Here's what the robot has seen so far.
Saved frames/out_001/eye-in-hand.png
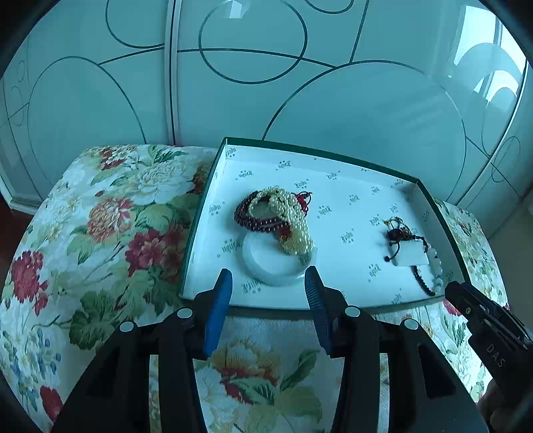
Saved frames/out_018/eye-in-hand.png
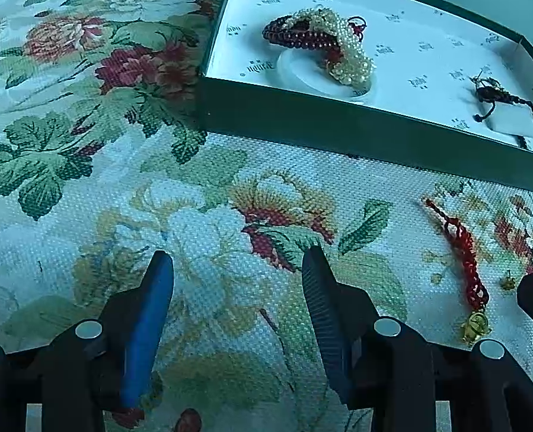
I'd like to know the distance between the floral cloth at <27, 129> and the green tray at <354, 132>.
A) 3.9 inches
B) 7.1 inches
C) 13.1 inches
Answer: B
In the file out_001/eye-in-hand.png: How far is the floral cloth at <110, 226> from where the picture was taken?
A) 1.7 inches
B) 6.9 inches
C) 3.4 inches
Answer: B
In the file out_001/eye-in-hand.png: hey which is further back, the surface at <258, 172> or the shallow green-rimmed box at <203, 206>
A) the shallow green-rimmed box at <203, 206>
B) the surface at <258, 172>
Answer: B
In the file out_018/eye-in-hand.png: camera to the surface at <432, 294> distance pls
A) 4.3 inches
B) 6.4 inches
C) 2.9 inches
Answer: B
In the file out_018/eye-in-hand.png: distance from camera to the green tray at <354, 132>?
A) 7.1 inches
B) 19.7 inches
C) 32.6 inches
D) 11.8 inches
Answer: A
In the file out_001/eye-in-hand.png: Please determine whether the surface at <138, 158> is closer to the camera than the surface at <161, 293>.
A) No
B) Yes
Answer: A
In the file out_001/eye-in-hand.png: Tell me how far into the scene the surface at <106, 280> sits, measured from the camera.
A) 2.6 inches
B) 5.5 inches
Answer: B
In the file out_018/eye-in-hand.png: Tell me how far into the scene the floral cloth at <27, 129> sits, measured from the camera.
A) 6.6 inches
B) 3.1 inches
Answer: A
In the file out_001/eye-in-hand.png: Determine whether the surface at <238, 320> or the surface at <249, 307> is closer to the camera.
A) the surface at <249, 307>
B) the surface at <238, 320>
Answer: A
